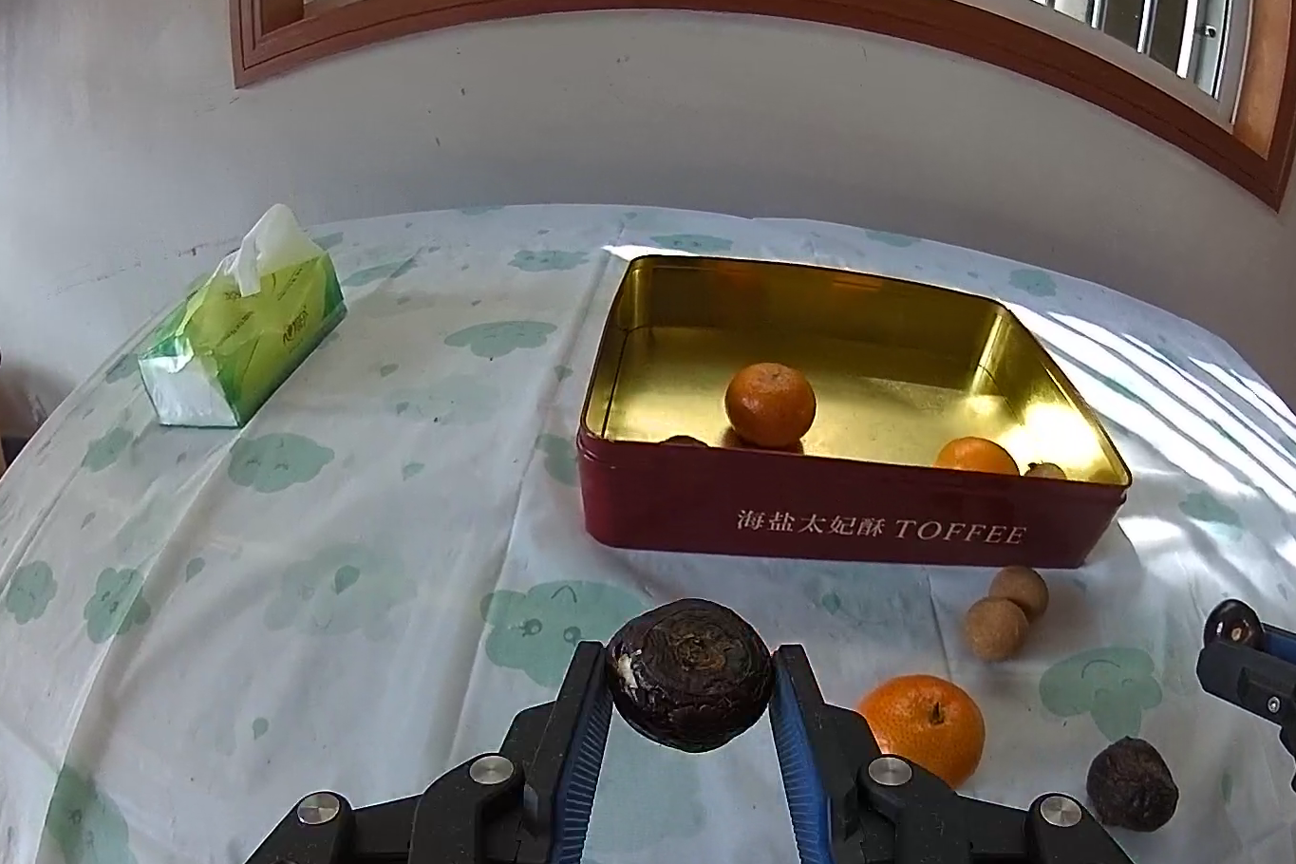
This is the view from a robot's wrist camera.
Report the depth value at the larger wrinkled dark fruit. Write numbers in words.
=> Eleven centimetres
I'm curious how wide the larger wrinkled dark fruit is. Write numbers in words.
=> Three centimetres
